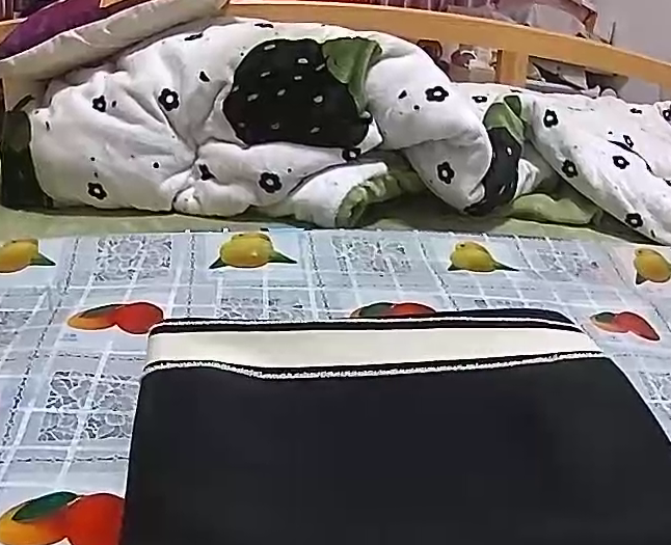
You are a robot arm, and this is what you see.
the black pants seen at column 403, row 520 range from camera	30.4 centimetres
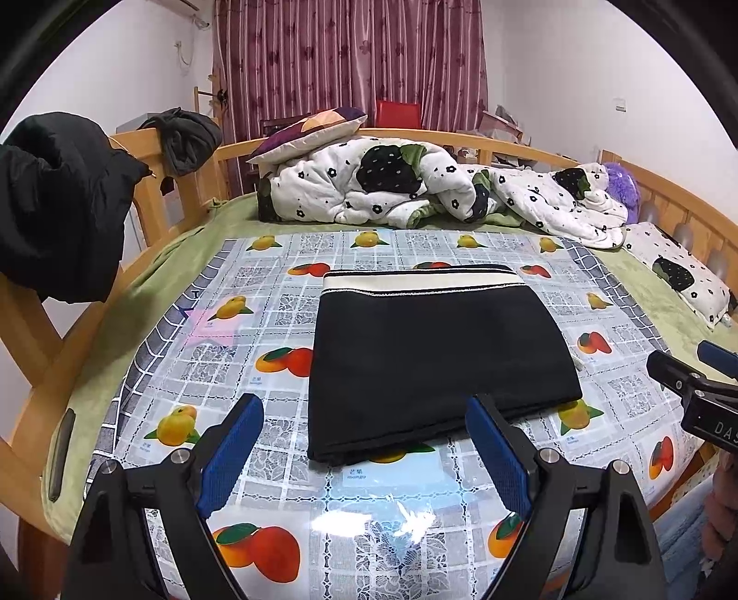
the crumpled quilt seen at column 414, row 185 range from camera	67.4 centimetres
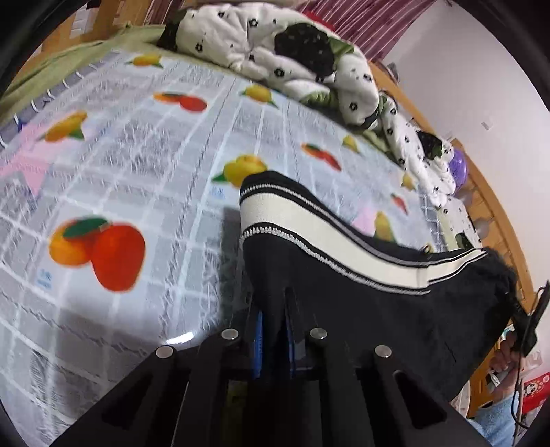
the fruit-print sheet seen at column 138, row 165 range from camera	16.0 centimetres
